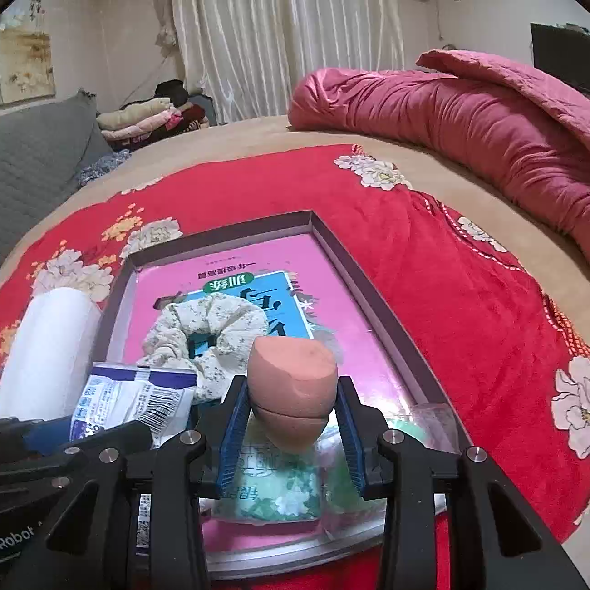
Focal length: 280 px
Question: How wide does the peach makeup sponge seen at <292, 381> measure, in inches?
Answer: Just about 1.4 inches.

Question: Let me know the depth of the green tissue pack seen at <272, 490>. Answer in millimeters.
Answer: Around 111 millimeters.

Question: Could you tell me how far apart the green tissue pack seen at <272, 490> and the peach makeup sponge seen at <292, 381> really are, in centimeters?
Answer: Approximately 5.9 centimeters.

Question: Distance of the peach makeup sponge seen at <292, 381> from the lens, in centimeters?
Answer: I'd estimate 10.2 centimeters.

